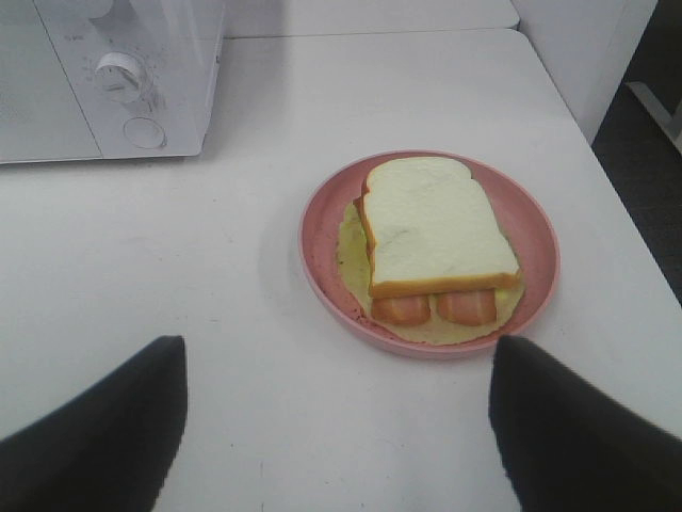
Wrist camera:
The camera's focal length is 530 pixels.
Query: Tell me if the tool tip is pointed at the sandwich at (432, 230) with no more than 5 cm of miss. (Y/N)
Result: N
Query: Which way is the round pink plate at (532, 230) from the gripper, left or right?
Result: right
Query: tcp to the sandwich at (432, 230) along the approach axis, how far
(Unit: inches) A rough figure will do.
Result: 11
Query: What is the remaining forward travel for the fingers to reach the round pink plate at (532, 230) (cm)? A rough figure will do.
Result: 32
